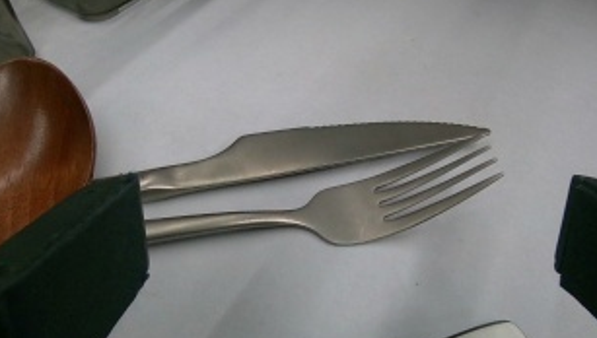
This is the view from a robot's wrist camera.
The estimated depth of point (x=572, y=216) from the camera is 8.1 centimeters.
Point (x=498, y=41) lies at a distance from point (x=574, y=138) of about 6.8 centimeters.
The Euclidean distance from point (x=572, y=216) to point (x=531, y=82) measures 13.8 centimeters.
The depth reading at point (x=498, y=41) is 21.5 centimeters.
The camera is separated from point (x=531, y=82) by 19.6 centimeters.
